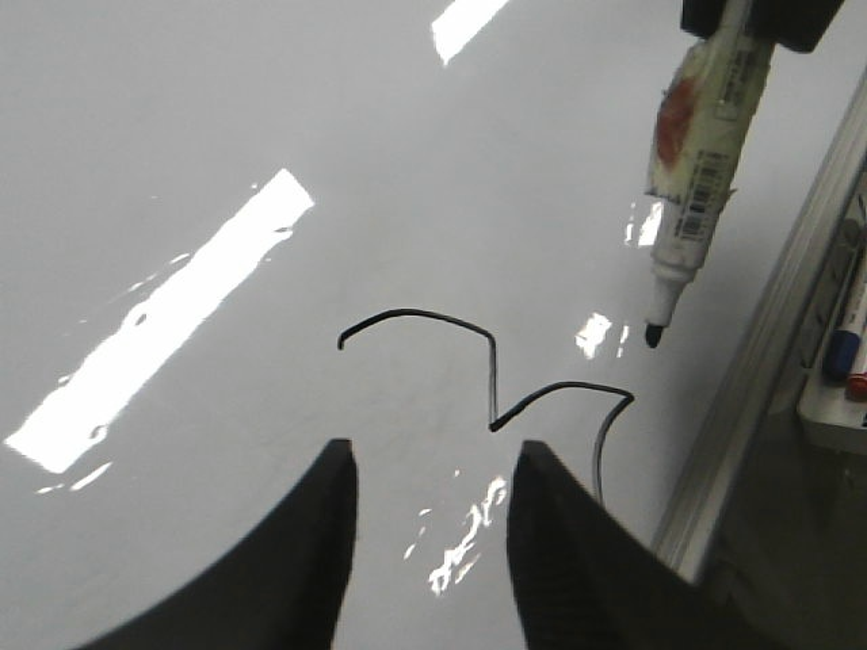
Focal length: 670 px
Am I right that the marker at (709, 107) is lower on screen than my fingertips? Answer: No.
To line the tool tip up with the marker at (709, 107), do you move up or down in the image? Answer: Direction: up.
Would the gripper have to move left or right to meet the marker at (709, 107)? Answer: Pretty sure it's right.
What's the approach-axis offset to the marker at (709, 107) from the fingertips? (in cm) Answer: Something like 8.4 centimeters.
